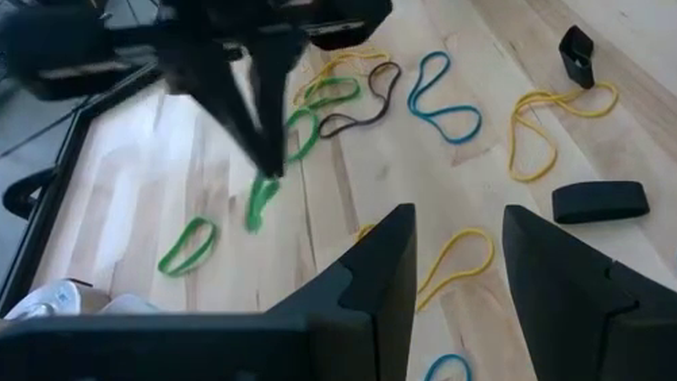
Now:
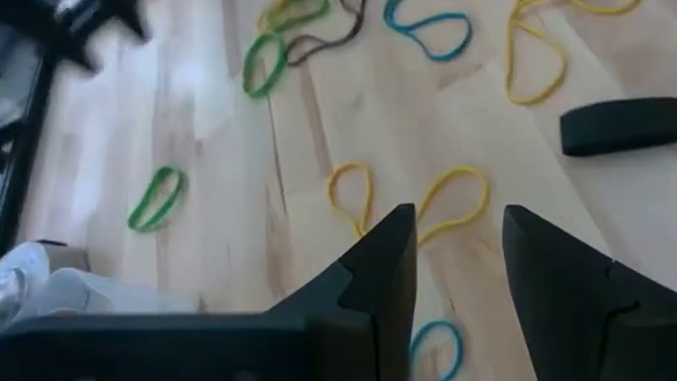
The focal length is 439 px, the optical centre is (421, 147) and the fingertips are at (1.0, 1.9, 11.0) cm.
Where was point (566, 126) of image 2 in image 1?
[557, 200]
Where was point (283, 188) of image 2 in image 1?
[312, 242]
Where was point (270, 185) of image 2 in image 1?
[301, 239]
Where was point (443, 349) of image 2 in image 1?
[455, 379]
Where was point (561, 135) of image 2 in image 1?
[553, 207]
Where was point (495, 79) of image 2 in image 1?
[499, 160]
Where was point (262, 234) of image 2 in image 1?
[291, 282]
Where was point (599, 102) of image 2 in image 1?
[582, 182]
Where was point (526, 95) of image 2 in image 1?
[525, 174]
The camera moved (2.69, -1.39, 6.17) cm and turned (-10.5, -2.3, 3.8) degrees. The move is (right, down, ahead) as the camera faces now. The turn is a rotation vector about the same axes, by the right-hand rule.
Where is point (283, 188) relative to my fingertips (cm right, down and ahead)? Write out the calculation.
Same point in image 1: (312, 242)
Lens distortion: small
With the camera's turn undone = (312, 242) rotated by (10.5, 2.3, -3.8) degrees = (337, 166)
Disparity in x = 337 - 283 = 54 px
Pixels from centre = 337 - 421 = -84 px
Depth = (focal length · move right - pixels from centre · move ahead) / disparity = (439 · 2.69 - (-84) · 6.17) / 54 = (1180.91 - (-518.28)) / 54 = 1699.19 / 54 = 31.5 cm
Right of the camera = (x - centre x) · depth / focal length = (283 - 421) · 31.5 / 439 = -9.9 cm
Down from the camera = (y - centre y) · depth / focal length = (188 - 147) · 31.5 / 439 = 2.9 cm
Offset = (right, down, depth) - fingertips = (-9.9, 2.9, 31.5) - (1.0, 1.9, 11.0) = (-10.9, 1.0, 20.5) cm
Between the fingers? no
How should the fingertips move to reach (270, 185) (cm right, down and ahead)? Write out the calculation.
Same point in image 1: (301, 239)
Lens distortion: small
With the camera's turn undone = (301, 239) rotated by (10.5, 2.3, -3.8) degrees = (326, 164)
Disparity in x = 326 - 270 = 56 px
Pixels from centre = 326 - 421 = -95 px
Depth = (focal length · move right - pixels from centre · move ahead) / disparity = (439 · 2.69 - (-95) · 6.17) / 56 = (1180.91 - (-586.15)) / 56 = 1767.06 / 56 = 31.6 cm
Right of the camera = (x - centre x) · depth / focal length = (270 - 421) · 31.6 / 439 = -10.9 cm
Down from the camera = (y - centre y) · depth / focal length = (185 - 147) · 31.6 / 439 = 2.7 cm
Offset = (right, down, depth) - fingertips = (-10.9, 2.7, 31.6) - (1.0, 1.9, 11.0) = (-11.9, 0.8, 20.6) cm
Between the fingers? no
